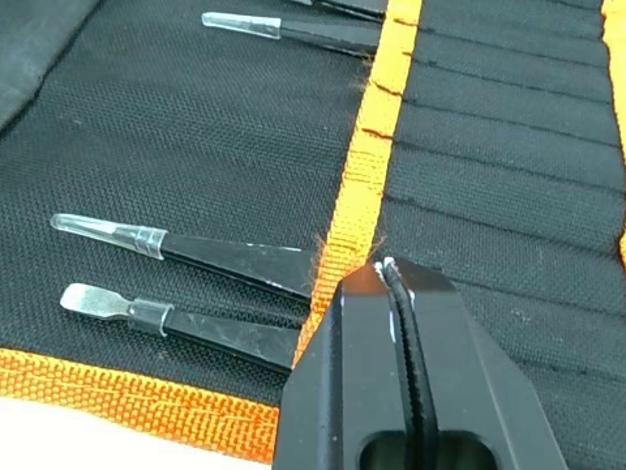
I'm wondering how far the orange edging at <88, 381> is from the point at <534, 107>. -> 13.4 centimeters.
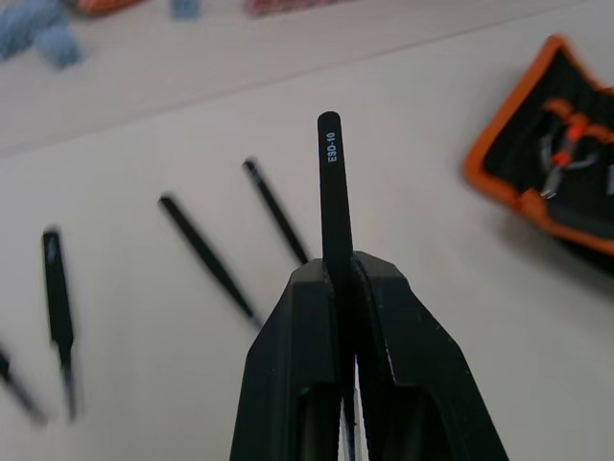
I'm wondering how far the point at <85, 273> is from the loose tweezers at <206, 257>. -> 5.5 centimeters.
